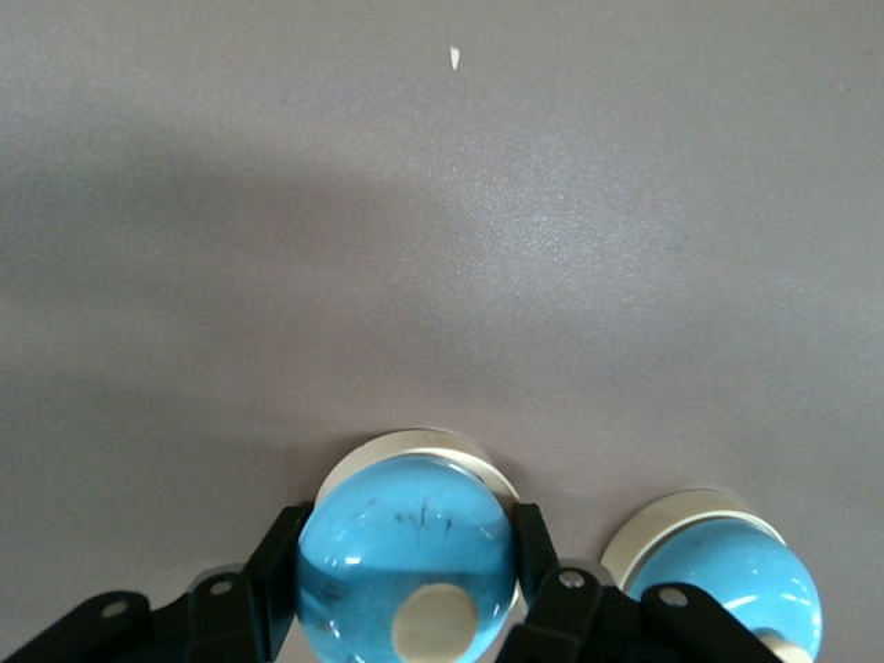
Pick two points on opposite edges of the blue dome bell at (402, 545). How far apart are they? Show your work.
True span ≈ 5.3 cm
Edge pixels: (299, 545), (515, 545)
Span in the image = 515 - 299 = 216 px
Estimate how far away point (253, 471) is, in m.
0.149
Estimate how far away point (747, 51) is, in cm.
14.7
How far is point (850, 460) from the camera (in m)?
0.180
